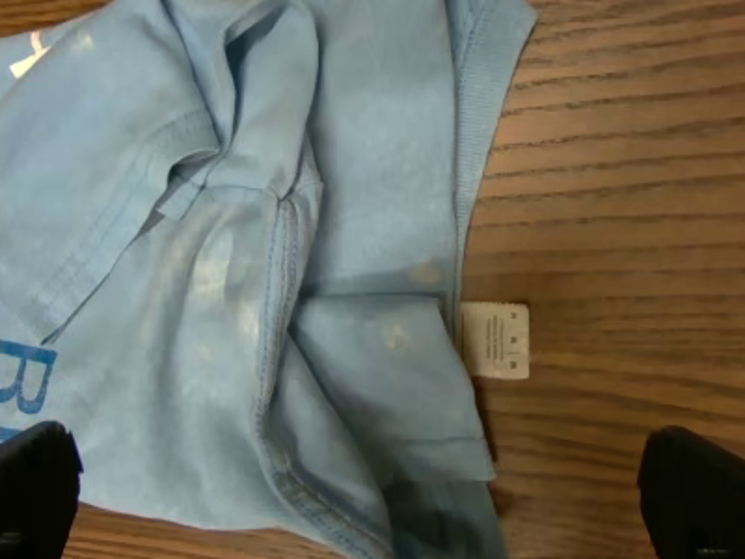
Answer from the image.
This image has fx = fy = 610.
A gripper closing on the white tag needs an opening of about 2 cm.
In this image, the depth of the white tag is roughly 21 cm.
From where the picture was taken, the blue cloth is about 24 cm away.
